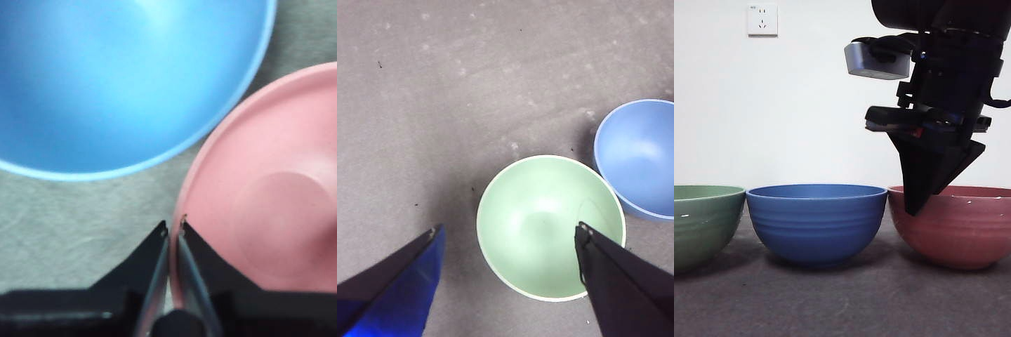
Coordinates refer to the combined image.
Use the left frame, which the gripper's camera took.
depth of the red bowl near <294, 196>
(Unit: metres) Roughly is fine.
About 0.17 metres from the camera.
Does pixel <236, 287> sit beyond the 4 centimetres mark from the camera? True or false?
True
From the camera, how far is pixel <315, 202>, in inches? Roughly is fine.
Roughly 7 inches from the viewpoint.
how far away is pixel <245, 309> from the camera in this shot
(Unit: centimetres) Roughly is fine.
I'd say 5 centimetres.
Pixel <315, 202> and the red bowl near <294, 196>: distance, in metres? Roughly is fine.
Around 0.01 metres.
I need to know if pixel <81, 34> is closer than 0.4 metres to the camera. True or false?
True
